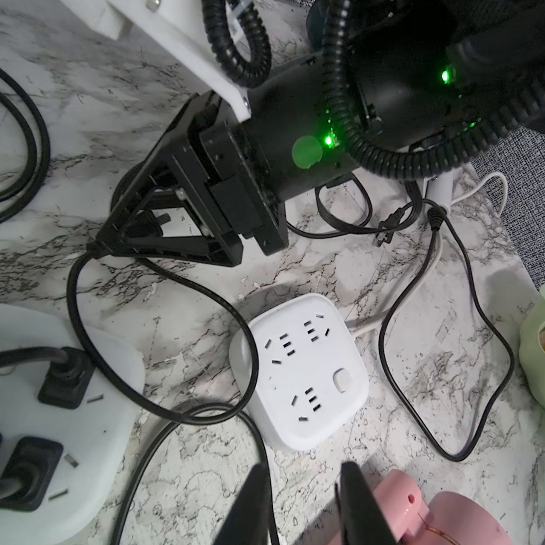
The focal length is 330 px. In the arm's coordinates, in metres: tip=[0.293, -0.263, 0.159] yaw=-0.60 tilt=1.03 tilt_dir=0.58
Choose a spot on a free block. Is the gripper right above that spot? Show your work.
Free block: pixel (302, 366)
Where the gripper would land: (299, 477)
Error right in the picture ~ 0.072 m
Error up in the picture ~ 0.061 m
Picture right, in the arm's axes = (cos(yaw), sin(yaw)) = (cos(-0.60), sin(-0.60)) = (0.825, -0.565)
Picture up, in the arm's axes = (-sin(yaw), cos(yaw)) = (0.565, 0.825)
Move = error right * picture right + error up * picture up = 0.072 * (0.825, -0.565) + 0.061 * (0.565, 0.825) = (0.094, 0.010) m
Goal = tip + move = (0.293, -0.263) + (0.094, 0.010) = (0.387, -0.253) m
Length of the move = sqrt(0.094**2 + 0.010**2) = 0.095 m
Lined up (within 0.02 m)? 0.095 >= 0.02, so no
